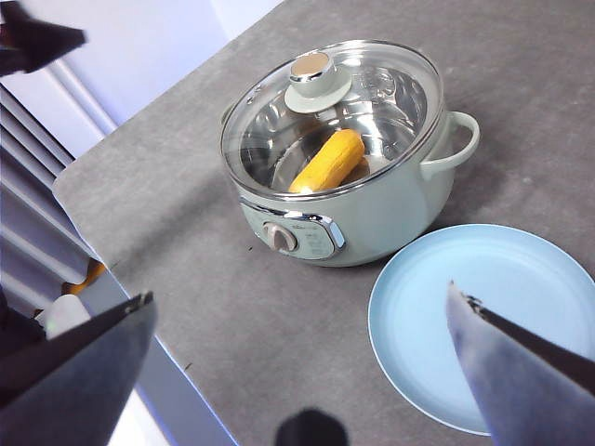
**distance from camera to the spot at (73, 118)?**
1.406 m.

**Tell me the distance from the camera to the spot at (332, 62).**
0.393 m.

**Which is closer to the camera if you compare the spot at (539, 413) and the spot at (403, 285)?**
The spot at (539, 413).

**From the camera, how far is the spot at (123, 315)?**
0.107 m.

**Are the camera and the spot at (96, 197) less than 2 m apart?**
Yes.

**What's the camera depth reading for the spot at (278, 208)?**
0.395 m.

**Estimate the distance that separates the spot at (332, 62) and the spot at (539, 413).**
0.359 m.

